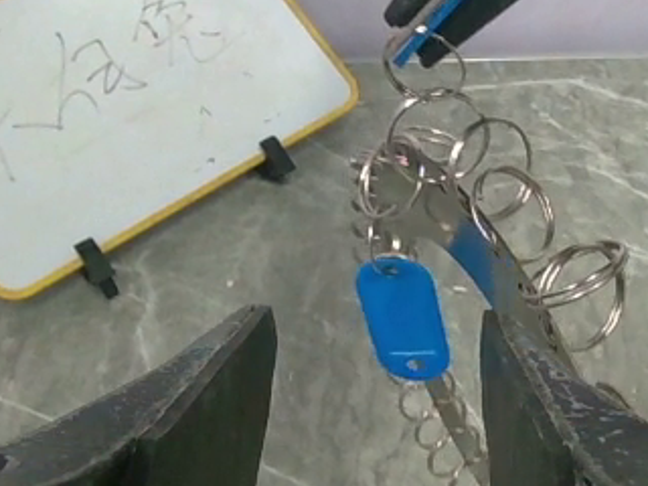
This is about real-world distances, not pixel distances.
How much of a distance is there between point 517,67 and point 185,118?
0.901 ft

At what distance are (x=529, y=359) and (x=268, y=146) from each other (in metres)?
0.485

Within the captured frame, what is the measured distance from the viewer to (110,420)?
95 mm

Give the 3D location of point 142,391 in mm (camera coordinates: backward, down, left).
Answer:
(-105, 19, 23)

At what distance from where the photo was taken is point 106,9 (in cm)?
61.0

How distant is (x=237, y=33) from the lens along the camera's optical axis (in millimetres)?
620

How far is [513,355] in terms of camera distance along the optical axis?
114mm

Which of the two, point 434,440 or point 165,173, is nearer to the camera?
point 434,440

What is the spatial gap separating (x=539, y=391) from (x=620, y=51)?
2.190ft

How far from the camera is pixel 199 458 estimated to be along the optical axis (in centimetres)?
10.4

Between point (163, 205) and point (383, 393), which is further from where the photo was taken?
point (163, 205)

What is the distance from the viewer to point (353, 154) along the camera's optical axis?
611 mm

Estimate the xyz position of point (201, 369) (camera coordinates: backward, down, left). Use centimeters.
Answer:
(-11.2, 1.8, 1.7)

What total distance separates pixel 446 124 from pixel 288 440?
0.291m

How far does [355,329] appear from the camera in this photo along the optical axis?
19.13 inches

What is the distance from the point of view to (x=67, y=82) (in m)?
0.586

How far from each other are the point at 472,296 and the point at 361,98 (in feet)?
0.800

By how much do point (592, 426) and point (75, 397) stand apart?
17.78 inches

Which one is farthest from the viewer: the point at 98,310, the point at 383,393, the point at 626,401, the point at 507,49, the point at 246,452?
the point at 507,49

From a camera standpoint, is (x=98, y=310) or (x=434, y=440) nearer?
(x=434, y=440)

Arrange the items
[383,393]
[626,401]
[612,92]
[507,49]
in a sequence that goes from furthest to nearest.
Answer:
[507,49]
[612,92]
[383,393]
[626,401]

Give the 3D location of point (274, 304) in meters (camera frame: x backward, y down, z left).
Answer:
(-0.515, 0.039, 0.031)

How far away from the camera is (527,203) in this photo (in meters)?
0.530
